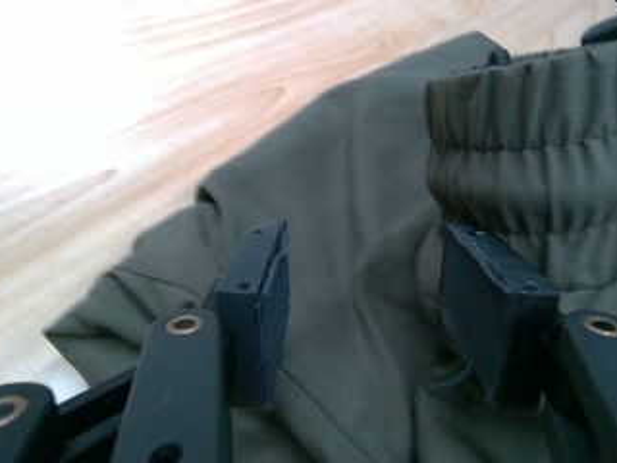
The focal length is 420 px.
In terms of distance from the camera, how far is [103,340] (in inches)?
4.85

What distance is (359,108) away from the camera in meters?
0.207

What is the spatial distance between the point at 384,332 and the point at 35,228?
134 millimetres

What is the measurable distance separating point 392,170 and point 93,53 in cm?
16.1

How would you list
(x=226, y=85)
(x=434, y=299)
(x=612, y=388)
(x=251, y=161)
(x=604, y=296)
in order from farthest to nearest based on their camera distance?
(x=226, y=85)
(x=251, y=161)
(x=434, y=299)
(x=604, y=296)
(x=612, y=388)

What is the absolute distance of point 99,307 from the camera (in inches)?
4.91

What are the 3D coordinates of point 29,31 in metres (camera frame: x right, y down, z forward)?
(-0.138, -0.099, 0.214)

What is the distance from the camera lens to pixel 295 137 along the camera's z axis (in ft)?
0.629

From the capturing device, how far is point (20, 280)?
0.149 m

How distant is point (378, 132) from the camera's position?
0.200 meters

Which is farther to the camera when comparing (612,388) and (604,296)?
(604,296)

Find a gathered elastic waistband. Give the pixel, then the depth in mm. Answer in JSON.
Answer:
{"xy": [585, 145], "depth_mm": 106}

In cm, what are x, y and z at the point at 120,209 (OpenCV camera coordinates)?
(-7.5, -0.9, 17.2)

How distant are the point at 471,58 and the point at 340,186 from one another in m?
0.142

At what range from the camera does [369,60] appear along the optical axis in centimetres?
26.5

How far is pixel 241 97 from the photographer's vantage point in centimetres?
22.1

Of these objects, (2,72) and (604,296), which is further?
(2,72)
